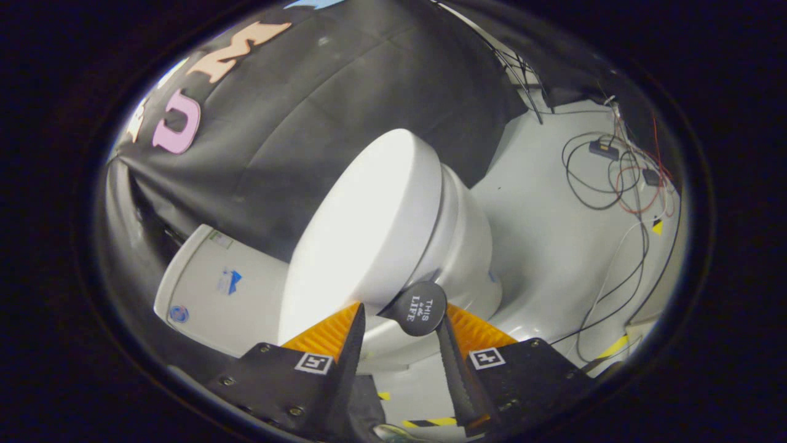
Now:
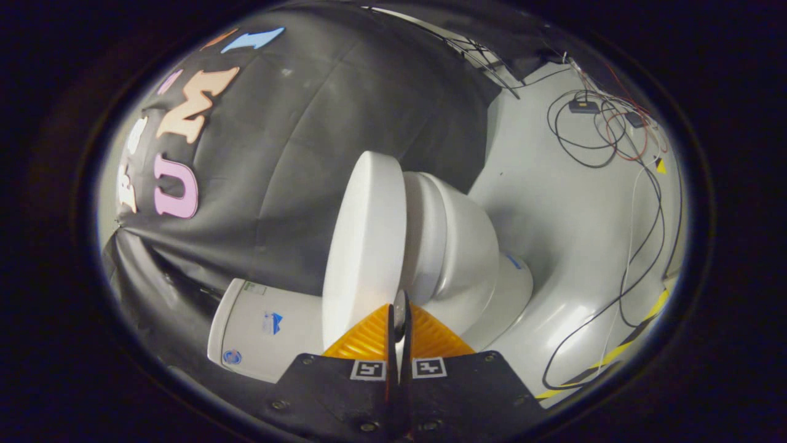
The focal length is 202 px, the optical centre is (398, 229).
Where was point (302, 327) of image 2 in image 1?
[260, 293]
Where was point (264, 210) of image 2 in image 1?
[255, 161]
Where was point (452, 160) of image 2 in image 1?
[455, 161]
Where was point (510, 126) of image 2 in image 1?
[523, 146]
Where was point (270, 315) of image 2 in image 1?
[230, 272]
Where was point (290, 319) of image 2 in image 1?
[249, 281]
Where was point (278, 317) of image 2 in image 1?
[237, 276]
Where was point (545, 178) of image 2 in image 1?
[540, 203]
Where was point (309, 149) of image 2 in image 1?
[321, 113]
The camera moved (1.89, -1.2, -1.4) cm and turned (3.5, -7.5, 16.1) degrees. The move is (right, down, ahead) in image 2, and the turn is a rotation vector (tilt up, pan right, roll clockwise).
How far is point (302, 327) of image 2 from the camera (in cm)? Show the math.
In image 1: (260, 293)
Lens distortion: too large to triangulate
Depth by eye ≈ 41.2 cm
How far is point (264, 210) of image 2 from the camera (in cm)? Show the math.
In image 1: (255, 161)
Lens distortion: too large to triangulate
Depth by eye ≈ 61.7 cm
